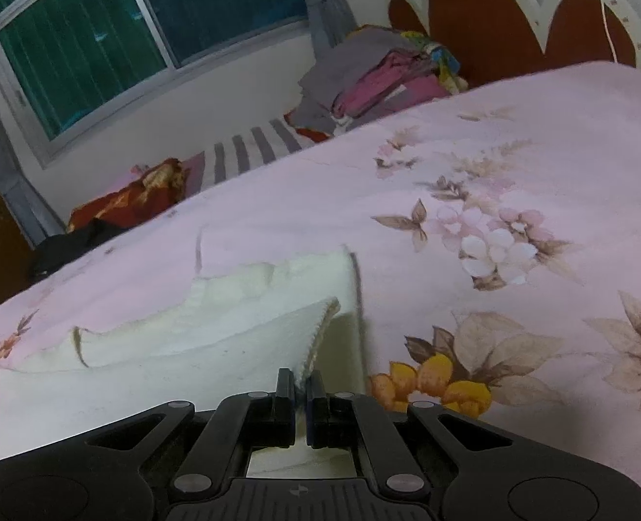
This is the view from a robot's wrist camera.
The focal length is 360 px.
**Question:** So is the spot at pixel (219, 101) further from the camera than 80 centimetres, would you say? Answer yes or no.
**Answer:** yes

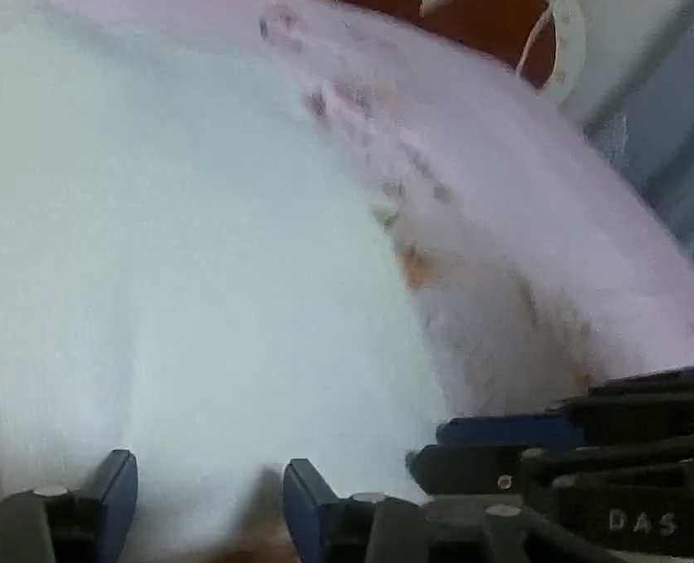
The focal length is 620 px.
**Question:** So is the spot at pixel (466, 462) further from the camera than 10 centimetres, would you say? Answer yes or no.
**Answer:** yes

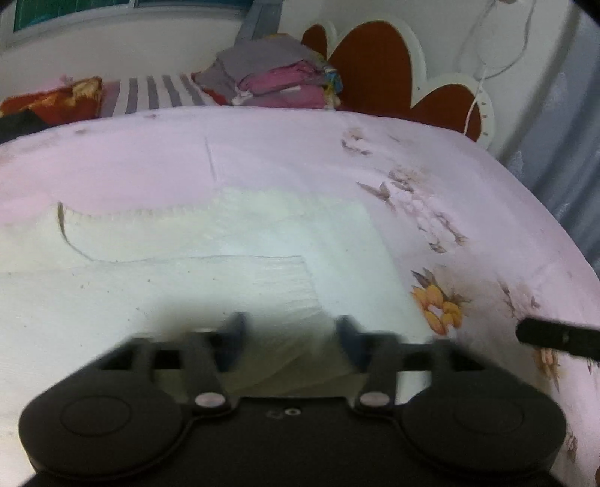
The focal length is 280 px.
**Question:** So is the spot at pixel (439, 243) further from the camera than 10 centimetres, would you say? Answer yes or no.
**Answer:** yes

